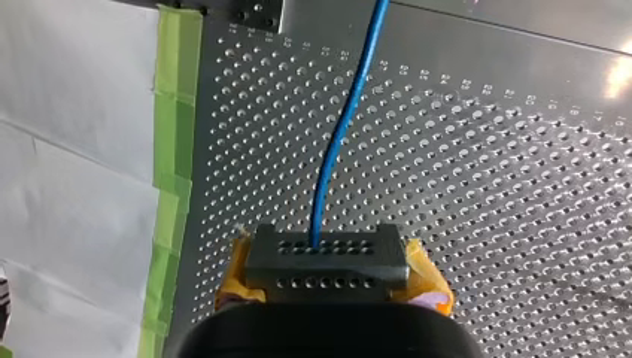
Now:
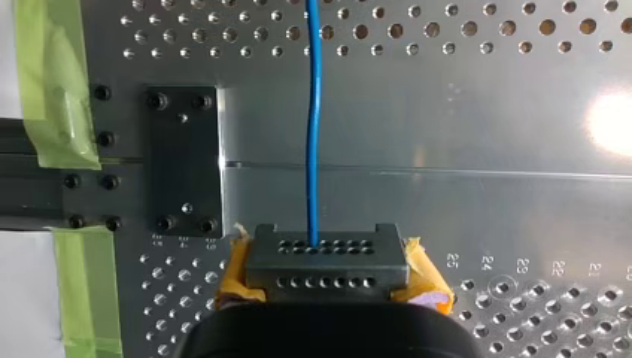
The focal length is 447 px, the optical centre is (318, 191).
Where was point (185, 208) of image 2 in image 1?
[257, 7]
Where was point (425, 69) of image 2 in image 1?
out of view
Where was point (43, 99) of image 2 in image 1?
out of view
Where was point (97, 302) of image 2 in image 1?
[183, 67]
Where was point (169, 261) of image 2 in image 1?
[238, 45]
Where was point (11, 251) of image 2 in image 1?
[126, 19]
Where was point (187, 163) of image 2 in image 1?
out of view
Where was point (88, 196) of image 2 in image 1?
out of view
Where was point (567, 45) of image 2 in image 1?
out of view
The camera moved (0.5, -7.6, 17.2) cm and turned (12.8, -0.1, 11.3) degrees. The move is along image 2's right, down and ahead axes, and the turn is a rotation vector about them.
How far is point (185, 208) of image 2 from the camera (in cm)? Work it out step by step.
Same point in image 1: (257, 7)
Lens distortion: small
With the camera's turn undone = (257, 7) rotated by (-12.8, 0.1, -11.3) degrees = (238, 129)
Shift in y = 129 - 208 = -79 px
Pixels from centre = 129 - 191 = -62 px
Depth = (focal length * move down - pixels from centre * move ahead) / shift = (447 * (-7.6) - (-62) * 17.2) / (-79) = (-3397.2 - (-1066.4)) / (-79) = -2330.8 / (-79) = 29.5 cm
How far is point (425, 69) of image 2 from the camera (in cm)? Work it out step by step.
Same point in image 1: out of view, so can't triangulate
Depth ~ 25.8 cm
